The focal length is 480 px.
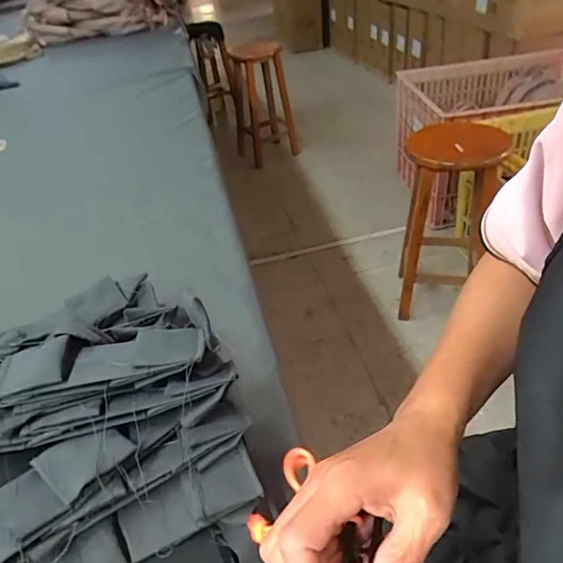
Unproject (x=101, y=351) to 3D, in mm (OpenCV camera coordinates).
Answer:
(-137, 53, 362)

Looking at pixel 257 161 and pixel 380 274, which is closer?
pixel 380 274

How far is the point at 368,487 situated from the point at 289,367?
132.6 centimetres

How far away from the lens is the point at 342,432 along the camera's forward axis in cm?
132.2

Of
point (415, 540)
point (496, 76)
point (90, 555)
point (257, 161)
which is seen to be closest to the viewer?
point (415, 540)

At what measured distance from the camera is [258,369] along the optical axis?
496mm

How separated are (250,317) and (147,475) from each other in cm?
26.9

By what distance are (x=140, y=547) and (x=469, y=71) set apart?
2.349m

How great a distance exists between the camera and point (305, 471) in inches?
13.81

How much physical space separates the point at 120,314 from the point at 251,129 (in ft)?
6.496

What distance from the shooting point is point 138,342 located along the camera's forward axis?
1.173 ft

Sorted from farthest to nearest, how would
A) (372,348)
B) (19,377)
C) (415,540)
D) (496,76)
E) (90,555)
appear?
(496,76) → (372,348) → (19,377) → (90,555) → (415,540)

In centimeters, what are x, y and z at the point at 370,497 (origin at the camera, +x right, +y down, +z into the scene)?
(4.2, 10.2, 22.6)

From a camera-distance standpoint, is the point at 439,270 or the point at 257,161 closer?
the point at 439,270

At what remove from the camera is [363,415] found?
1369mm

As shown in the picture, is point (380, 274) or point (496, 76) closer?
point (380, 274)

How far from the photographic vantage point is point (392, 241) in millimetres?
1976

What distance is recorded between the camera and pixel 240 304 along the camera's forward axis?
59.8 centimetres

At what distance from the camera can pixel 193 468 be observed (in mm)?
333

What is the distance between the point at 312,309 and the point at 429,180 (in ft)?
2.046

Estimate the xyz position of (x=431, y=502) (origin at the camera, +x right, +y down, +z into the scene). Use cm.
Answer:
(6.9, 10.2, 22.0)

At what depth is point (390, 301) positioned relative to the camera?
1760mm

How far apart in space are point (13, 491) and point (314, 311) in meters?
1.453
